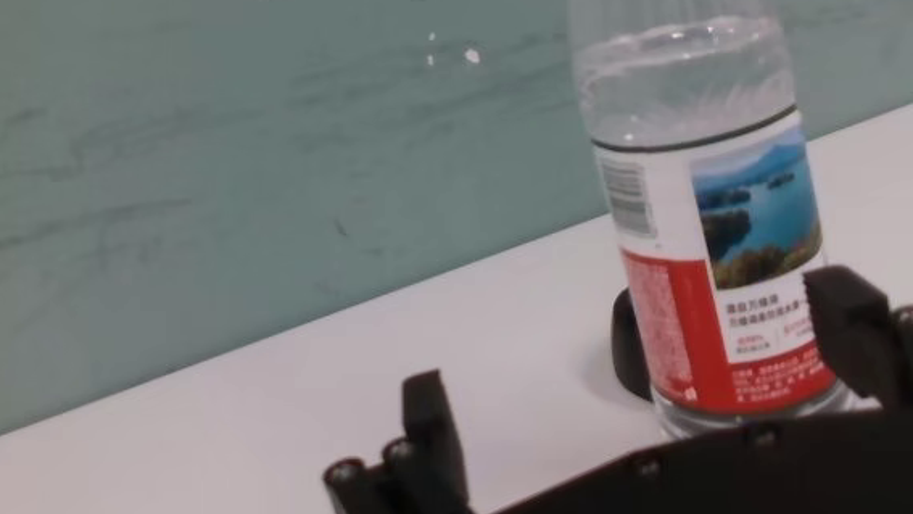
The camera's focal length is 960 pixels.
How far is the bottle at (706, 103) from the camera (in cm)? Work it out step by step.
Physical size ~ 6.0 cm
Opposite edges: (589, 127), (792, 86)
Apparent size = sqrt((792 - 589)**2 + (127 - 86)**2) = 207 px
Depth = focal length * physical size / apparent size = 960 * 6.0 / 207 = 27.8 cm
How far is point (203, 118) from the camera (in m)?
0.538
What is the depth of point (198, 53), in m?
0.531
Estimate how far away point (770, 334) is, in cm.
29.2
